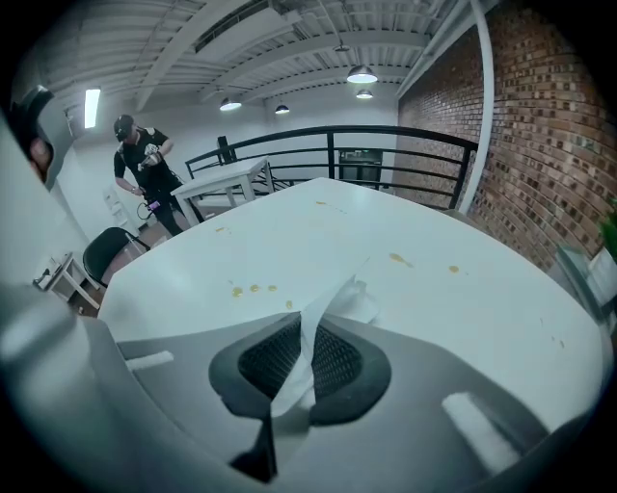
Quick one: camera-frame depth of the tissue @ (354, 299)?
10.2cm
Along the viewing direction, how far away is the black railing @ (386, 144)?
430.8cm
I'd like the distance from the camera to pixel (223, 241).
20.6cm
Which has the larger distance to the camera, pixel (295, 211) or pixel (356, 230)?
pixel (295, 211)
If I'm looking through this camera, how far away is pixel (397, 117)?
364.4cm
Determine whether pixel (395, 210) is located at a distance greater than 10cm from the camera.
yes
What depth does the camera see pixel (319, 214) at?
23.6cm
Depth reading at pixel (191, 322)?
10.7cm
